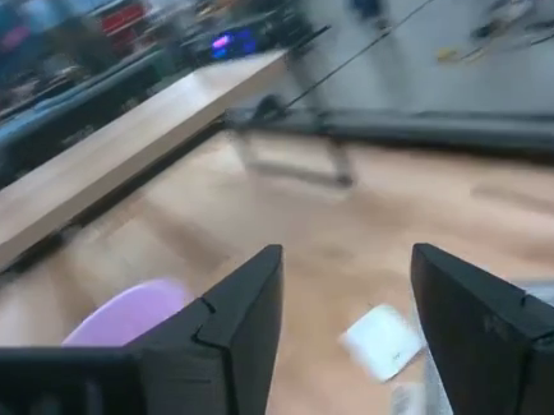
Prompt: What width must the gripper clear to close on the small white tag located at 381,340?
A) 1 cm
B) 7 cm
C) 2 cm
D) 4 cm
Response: D

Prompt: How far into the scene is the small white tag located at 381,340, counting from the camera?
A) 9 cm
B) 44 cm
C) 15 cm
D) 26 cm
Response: D

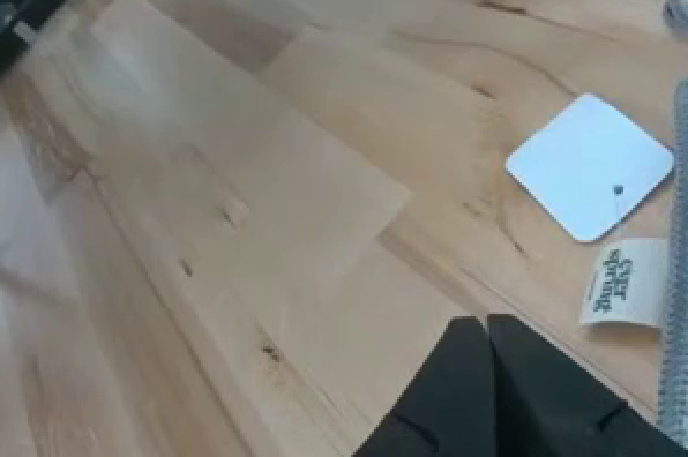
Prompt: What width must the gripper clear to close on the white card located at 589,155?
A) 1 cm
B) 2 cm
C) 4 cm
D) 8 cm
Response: C

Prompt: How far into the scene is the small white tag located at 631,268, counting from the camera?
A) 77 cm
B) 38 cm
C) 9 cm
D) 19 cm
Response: D

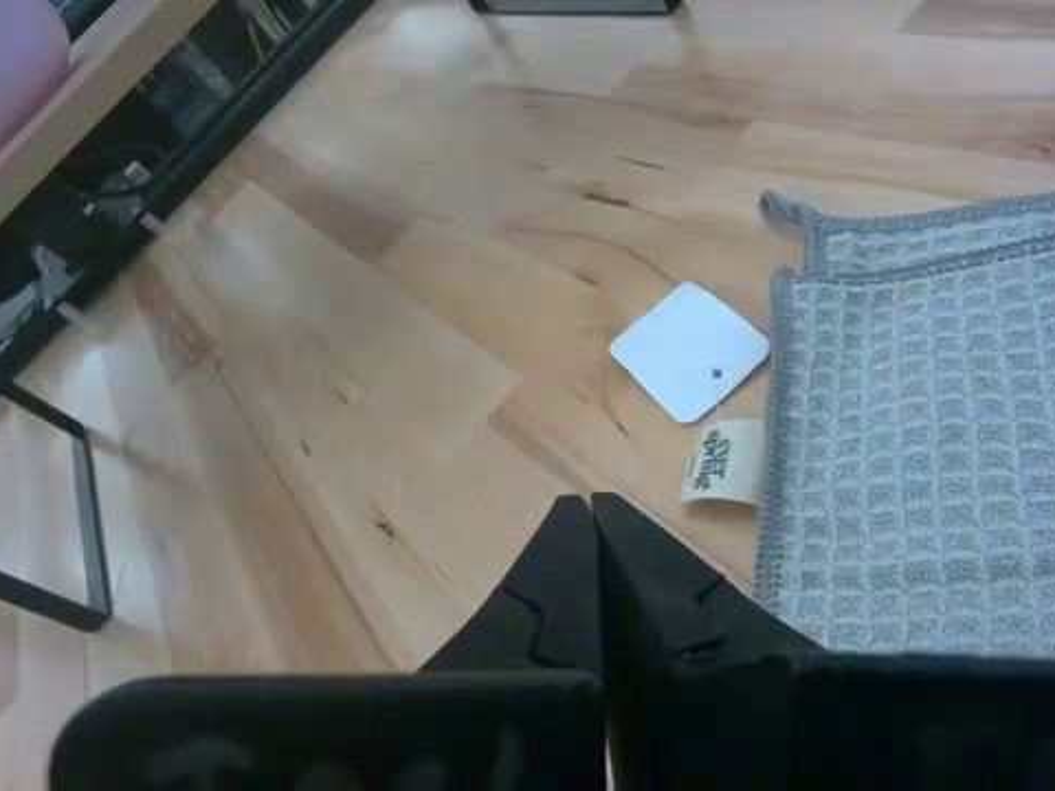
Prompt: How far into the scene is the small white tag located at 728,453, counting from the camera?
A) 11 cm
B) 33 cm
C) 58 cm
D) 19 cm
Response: D

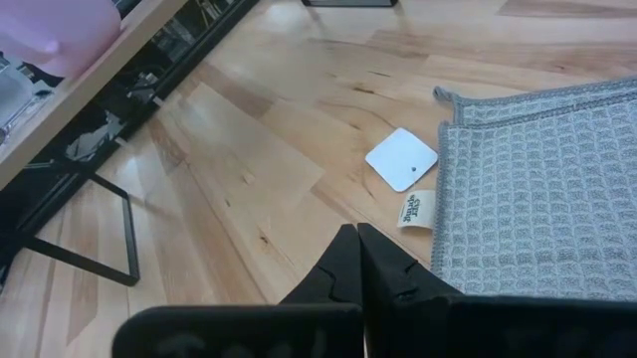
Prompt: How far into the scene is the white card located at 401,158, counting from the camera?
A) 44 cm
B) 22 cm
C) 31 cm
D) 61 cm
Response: B

